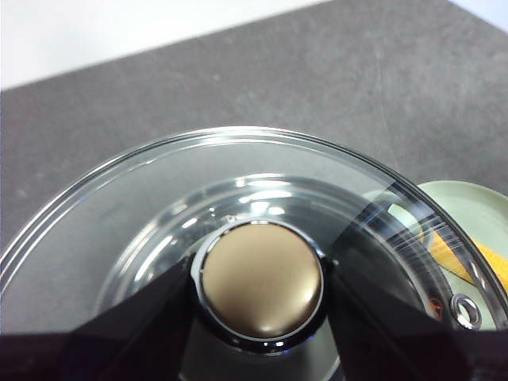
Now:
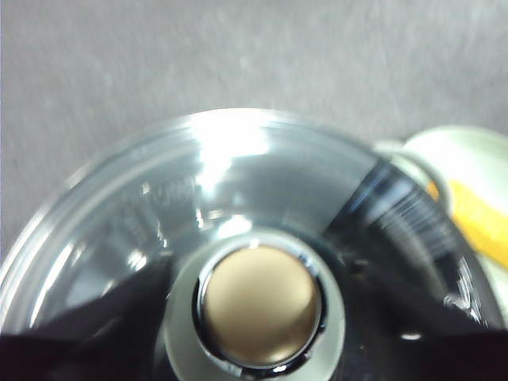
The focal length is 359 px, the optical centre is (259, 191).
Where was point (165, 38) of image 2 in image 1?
[207, 111]
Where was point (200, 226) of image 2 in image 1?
hidden
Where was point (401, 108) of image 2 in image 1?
[401, 165]
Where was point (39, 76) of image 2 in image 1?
[108, 141]
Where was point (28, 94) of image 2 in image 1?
[100, 154]
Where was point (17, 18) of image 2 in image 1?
[91, 96]
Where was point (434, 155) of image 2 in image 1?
hidden
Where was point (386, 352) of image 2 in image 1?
on the gripper
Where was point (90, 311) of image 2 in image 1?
on the gripper
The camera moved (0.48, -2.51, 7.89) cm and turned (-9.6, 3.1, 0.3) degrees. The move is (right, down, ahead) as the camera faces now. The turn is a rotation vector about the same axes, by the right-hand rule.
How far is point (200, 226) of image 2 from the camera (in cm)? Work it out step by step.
Match in image 1: hidden, so can't triangulate
Depth by eye ≈ 25.1 cm
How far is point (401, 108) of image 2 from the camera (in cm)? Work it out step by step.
Match in image 1: (401, 165)
Lens distortion: small
With the camera's turn undone = (401, 165) rotated by (9.6, -3.1, -0.3) degrees = (382, 104)
Disparity in x = 382 - 401 = -19 px
Pixels from centre = 382 - 259 = 123 px
Depth = (focal length * move right - pixels from centre * move ahead) / disparity = (359 * 0.48 - 123 * 7.89) / (-19) = (172.32 - 970.47) / (-19) = -798.15 / (-19) = 42.0 cm
